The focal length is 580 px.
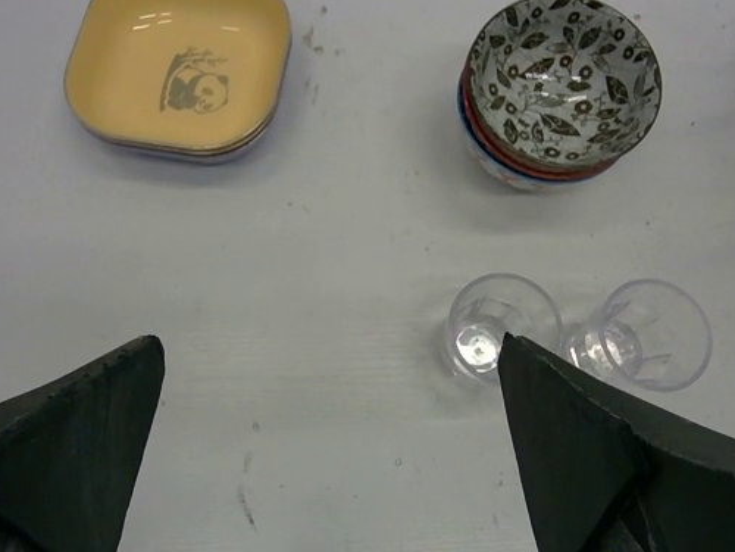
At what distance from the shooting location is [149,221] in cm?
39.9

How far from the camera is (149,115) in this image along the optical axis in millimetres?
407

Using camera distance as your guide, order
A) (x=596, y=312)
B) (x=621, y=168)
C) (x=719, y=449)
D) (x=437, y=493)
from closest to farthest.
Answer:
(x=719, y=449) → (x=437, y=493) → (x=596, y=312) → (x=621, y=168)

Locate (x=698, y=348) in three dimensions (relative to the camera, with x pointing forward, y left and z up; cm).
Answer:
(37.0, -21.4, -4.7)

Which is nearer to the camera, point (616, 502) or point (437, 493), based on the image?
point (616, 502)

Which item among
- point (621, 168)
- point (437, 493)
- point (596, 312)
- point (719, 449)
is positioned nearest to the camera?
point (719, 449)

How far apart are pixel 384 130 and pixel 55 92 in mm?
250

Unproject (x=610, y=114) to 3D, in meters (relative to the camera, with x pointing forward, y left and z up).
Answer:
(0.376, -0.159, 0.105)

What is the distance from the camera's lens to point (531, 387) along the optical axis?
127mm

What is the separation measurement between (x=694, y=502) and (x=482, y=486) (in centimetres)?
30.4

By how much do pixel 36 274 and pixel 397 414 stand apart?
0.858 feet

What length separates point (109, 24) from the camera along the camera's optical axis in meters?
0.41

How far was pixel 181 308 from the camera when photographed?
0.38 metres

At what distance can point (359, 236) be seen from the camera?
403mm

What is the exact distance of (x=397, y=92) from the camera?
17.31 inches

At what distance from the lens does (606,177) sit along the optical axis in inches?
16.75

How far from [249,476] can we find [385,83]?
0.982 feet

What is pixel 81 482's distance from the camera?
10.6cm

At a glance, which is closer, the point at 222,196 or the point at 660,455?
the point at 660,455

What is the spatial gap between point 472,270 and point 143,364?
292 mm

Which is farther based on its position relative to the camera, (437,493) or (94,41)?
(94,41)

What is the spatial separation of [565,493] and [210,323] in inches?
12.06

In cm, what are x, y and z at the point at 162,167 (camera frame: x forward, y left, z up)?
(41.2, 14.8, 7.9)
